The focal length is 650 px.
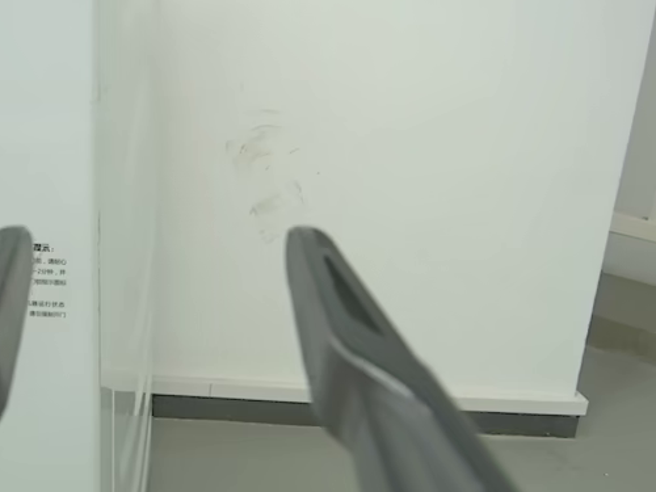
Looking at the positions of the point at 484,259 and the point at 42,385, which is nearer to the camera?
the point at 42,385

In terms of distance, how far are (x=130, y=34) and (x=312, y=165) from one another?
576 mm

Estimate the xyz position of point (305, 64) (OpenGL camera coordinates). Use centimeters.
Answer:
(-3.3, 26.4, -95.6)

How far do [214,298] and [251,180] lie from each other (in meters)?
0.204

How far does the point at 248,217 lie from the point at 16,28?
715 mm

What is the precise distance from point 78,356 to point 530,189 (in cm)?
82.9

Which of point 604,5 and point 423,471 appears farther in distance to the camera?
point 604,5

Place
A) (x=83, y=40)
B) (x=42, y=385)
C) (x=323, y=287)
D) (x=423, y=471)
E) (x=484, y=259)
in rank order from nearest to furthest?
(x=423, y=471), (x=323, y=287), (x=83, y=40), (x=42, y=385), (x=484, y=259)

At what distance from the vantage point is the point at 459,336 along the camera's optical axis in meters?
1.114

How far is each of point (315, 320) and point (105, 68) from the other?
282 millimetres

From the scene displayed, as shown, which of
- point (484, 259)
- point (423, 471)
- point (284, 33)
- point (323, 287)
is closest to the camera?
point (423, 471)

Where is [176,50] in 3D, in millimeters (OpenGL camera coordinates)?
(-214, 284, -906)

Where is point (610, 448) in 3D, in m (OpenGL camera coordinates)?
(0.437, -0.321, -1.189)

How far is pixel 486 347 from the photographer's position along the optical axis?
44.28 inches

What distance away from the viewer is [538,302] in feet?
3.652

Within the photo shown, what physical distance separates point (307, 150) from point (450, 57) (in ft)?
0.776

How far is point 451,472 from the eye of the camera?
0.251 ft

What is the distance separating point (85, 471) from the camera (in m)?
0.392

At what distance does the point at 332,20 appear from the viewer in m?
0.943

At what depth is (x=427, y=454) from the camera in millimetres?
79

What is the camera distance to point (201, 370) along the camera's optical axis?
1082 millimetres

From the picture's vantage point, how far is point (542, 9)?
0.979 metres

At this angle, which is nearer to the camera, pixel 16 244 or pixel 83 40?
pixel 16 244
